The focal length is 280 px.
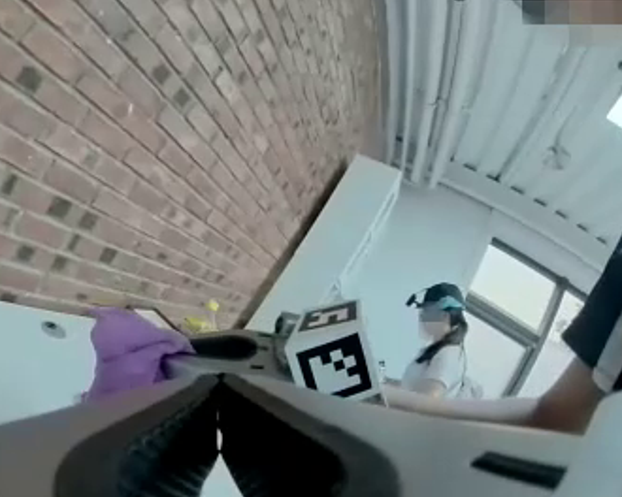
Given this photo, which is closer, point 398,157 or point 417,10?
point 417,10

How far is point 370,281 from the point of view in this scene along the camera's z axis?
2.668m

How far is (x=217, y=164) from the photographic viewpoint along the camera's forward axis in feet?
2.531

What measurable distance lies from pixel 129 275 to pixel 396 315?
2.375 m

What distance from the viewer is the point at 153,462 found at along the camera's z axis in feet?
0.195

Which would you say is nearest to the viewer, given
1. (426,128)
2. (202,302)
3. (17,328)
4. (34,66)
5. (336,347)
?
(336,347)

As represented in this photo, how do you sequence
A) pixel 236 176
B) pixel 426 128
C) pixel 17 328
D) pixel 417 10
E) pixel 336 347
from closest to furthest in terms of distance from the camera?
1. pixel 336 347
2. pixel 17 328
3. pixel 236 176
4. pixel 417 10
5. pixel 426 128

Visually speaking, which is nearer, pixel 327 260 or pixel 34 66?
pixel 34 66

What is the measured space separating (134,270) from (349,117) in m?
1.295

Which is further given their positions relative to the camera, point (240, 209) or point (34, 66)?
point (240, 209)

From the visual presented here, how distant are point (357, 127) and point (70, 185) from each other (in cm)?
153.8

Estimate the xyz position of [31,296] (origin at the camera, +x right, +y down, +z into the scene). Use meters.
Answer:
(-0.592, 0.118, 0.415)

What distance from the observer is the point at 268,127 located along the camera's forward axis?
0.897 meters

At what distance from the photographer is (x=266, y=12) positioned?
63.4 cm

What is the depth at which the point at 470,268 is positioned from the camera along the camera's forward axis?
2695 millimetres

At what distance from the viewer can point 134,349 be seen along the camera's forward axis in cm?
21.3

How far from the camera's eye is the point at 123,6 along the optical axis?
0.330m

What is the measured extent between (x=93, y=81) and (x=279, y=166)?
2.540 ft

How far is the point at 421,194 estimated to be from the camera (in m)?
2.833

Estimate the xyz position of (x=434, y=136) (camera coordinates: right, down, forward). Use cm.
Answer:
(98.1, -83.6, 214.5)

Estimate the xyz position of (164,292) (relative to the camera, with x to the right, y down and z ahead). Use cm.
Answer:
(-46.9, 15.3, 83.7)

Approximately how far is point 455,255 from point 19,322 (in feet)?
9.975

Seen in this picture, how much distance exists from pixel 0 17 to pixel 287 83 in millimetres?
812
